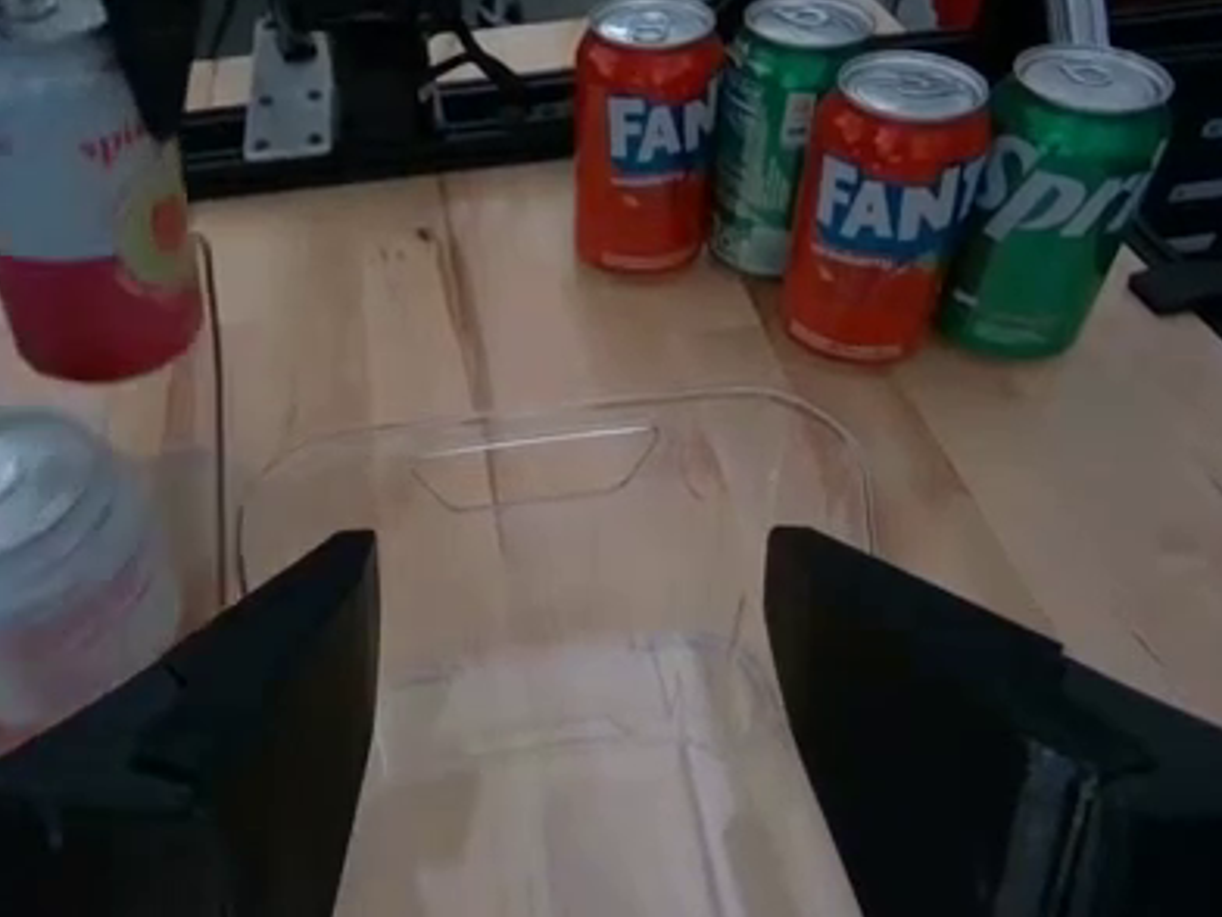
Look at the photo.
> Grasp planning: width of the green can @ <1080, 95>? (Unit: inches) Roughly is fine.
2 inches
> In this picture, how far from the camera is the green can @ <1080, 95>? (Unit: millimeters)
369 millimeters
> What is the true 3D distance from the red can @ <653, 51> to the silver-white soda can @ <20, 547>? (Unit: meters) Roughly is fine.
0.31 meters
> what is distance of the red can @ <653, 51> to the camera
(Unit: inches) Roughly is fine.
17 inches
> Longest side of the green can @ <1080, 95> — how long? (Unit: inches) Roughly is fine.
5 inches
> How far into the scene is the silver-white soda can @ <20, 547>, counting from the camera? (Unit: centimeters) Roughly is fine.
26 centimeters
